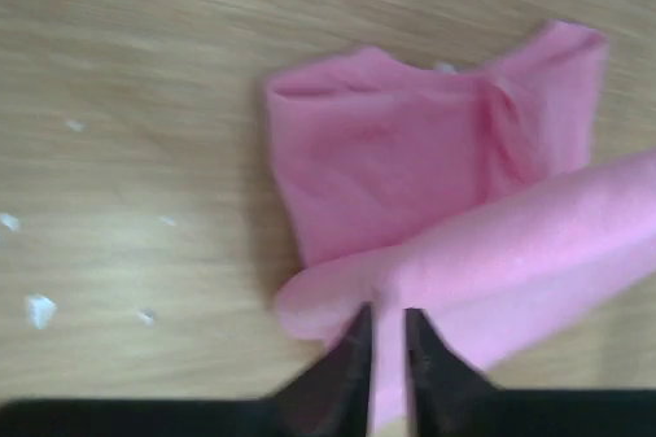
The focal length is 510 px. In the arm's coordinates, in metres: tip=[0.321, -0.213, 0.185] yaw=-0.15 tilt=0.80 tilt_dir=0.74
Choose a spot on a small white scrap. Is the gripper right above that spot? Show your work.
Small white scrap: at (40, 305)
Spot straight below the gripper: (233, 213)
Gap right in the picture ≈ -0.094 m
Gap up in the picture ≈ -0.034 m
Picture right, in the arm's axes = (cos(yaw), sin(yaw)) = (cos(-0.15), sin(-0.15)) = (0.989, -0.149)
Picture up, in the arm's axes = (-sin(yaw), cos(yaw)) = (0.149, 0.989)
Move = gap right × picture right + gap up × picture up = -0.094 × (0.989, -0.149) + (-0.034) × (0.149, 0.989) = (-0.098, -0.020) m
Target = tip + move = (0.321, -0.213) + (-0.098, -0.020) = (0.223, -0.233) m
Length of the move = √((-0.098)² + (-0.020)²) = 0.100 m
Lined up (within 0.02 m)? 0.100 ≥ 0.02, so no
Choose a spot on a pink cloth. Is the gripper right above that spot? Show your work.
Pink cloth: at (441, 193)
Spot straight below the gripper: (233, 213)
Gap right in the picture ≈ 0.137 m
Gap up in the picture ≈ -0.002 m
Picture right, in the arm's axes = (cos(yaw), sin(yaw)) = (cos(-0.15), sin(-0.15)) = (0.989, -0.149)
Picture up, in the arm's axes = (-sin(yaw), cos(yaw)) = (0.149, 0.989)
Move = gap right × picture right + gap up × picture up = 0.137 × (0.989, -0.149) + (-0.002) × (0.149, 0.989) = (0.135, -0.022) m
Target = tip + move = (0.321, -0.213) + (0.135, -0.022) = (0.456, -0.235) m
Length of the move = √(0.135² + (-0.022)²) = 0.137 m
Lined up (within 0.02 m)? 0.137 ≥ 0.02, so no
